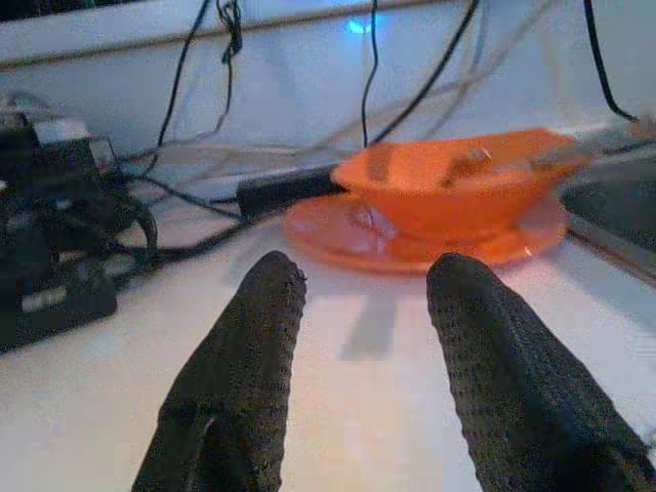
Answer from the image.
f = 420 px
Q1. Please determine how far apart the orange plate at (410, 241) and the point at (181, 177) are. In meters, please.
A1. 0.328 m

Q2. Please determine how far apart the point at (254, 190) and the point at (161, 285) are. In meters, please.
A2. 0.178 m

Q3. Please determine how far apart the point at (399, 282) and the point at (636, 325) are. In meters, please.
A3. 0.124 m

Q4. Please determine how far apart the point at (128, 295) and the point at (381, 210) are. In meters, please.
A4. 0.197 m

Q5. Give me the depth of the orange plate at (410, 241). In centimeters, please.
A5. 30.8 cm

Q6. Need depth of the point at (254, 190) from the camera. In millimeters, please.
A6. 461 mm

